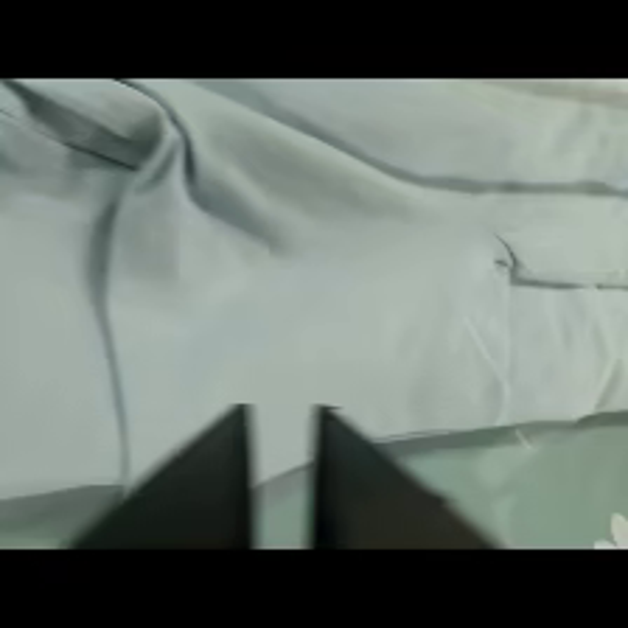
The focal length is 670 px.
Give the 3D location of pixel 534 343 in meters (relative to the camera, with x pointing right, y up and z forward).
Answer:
(0.125, -0.010, 0.350)

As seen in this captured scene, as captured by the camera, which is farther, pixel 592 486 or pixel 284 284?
pixel 592 486

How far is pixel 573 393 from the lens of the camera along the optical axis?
369mm

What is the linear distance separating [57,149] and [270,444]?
14.3cm

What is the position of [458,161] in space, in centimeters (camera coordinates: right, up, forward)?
(7.6, 7.6, 31.1)

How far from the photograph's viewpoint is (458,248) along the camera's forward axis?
1.045 feet

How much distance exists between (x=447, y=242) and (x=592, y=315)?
0.11m

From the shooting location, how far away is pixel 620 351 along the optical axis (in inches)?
15.03

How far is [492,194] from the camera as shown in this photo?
32.3cm

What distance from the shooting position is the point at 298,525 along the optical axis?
299 mm

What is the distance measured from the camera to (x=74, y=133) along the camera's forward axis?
0.769ft

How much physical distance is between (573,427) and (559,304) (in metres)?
0.07

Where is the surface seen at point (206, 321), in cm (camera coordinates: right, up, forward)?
(-3.4, 0.2, 26.6)

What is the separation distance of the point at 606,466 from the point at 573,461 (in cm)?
2.9

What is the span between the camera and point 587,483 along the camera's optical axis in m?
0.39

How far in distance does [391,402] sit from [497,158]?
127mm

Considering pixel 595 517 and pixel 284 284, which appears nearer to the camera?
pixel 284 284

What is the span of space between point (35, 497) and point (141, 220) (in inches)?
4.29

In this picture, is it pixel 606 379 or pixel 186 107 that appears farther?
pixel 606 379

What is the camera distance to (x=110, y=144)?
0.789ft

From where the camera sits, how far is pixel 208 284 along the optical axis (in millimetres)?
264
